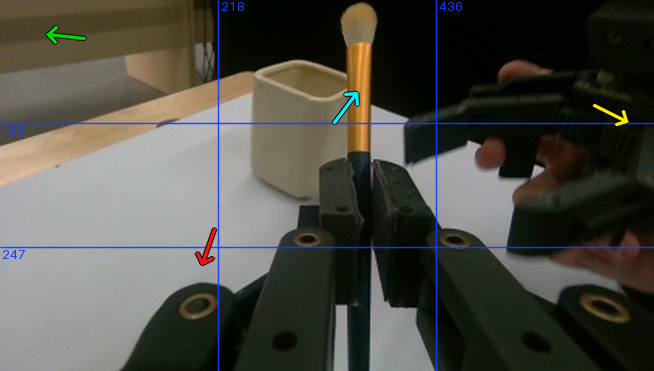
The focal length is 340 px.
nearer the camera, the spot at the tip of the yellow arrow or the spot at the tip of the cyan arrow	The spot at the tip of the cyan arrow
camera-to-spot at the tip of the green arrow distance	1232 mm
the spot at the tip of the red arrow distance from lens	256 mm
